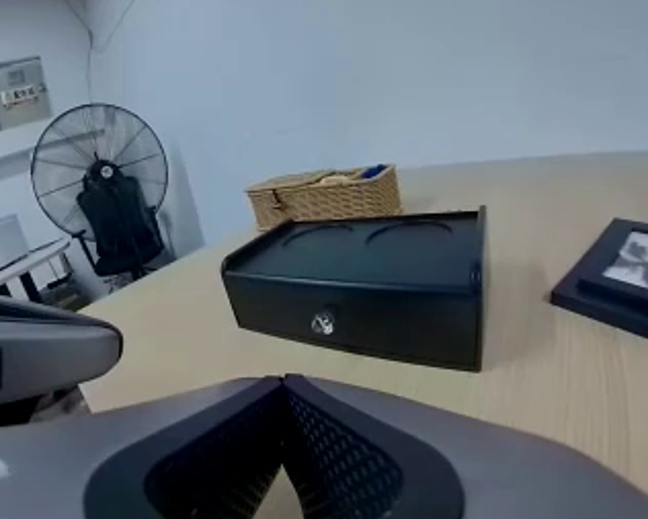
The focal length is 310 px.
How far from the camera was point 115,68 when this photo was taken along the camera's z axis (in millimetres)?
1709

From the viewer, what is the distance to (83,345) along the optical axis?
11.4 cm

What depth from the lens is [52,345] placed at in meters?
0.10

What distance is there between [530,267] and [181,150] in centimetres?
181.0

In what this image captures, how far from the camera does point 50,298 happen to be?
5.673 ft

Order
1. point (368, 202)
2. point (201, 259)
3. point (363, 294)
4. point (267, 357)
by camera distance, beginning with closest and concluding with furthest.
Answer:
point (363, 294) → point (267, 357) → point (368, 202) → point (201, 259)

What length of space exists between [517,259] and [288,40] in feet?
3.54

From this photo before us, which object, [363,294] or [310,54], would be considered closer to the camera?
[363,294]

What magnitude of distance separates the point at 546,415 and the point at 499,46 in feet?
2.85

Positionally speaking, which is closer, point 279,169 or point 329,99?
point 329,99

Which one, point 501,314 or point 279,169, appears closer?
point 501,314

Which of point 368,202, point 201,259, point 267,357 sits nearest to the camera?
point 267,357

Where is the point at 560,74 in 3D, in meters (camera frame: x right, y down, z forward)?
(0.606, -0.440, 0.605)

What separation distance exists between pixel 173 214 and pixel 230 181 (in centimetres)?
78.4

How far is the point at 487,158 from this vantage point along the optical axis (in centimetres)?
81.6

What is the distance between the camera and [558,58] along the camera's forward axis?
588 mm

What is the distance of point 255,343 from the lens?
304mm

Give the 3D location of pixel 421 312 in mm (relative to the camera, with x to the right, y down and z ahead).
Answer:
(68, 38, 214)

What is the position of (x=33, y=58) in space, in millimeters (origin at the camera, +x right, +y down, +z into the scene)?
(-2262, -1553, 1515)

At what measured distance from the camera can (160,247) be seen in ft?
7.11

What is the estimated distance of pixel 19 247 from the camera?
3.826 feet

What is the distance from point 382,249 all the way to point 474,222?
3.67 inches

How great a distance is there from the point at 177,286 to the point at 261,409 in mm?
450
